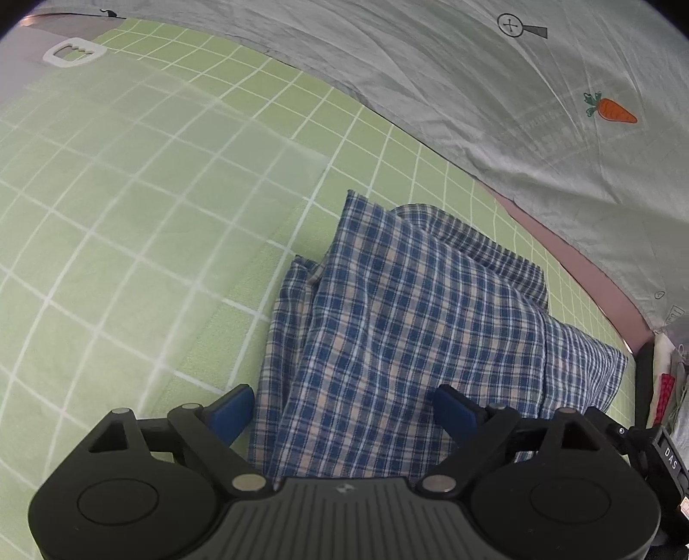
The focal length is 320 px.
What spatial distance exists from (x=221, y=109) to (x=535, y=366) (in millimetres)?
289

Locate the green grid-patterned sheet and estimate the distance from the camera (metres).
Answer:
[129,194], 0.153 metres

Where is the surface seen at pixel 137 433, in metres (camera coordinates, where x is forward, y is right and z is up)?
(0.073, -0.059, -0.034)

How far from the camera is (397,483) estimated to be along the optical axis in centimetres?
6.0

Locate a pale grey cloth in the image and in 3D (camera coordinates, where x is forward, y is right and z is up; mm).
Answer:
(474, 86), at (257, 138, 240)

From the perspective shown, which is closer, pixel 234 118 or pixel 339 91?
pixel 234 118

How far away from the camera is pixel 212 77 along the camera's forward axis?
8.38 inches

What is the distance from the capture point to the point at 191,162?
0.587ft

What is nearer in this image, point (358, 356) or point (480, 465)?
point (480, 465)

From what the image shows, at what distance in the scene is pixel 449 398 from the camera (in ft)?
0.443

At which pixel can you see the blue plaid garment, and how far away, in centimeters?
[409, 310], 16.5 centimeters

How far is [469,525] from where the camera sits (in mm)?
46

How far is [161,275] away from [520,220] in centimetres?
39.9

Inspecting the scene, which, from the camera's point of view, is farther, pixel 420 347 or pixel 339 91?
pixel 339 91

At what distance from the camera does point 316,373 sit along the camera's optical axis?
0.452ft

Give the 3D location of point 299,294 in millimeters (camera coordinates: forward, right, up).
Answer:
(173, -24, 10)

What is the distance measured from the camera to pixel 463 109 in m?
0.283

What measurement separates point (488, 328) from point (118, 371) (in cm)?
19.9

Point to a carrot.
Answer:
[609, 109]

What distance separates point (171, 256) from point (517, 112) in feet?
1.159

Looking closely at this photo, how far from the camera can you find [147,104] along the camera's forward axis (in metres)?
0.175
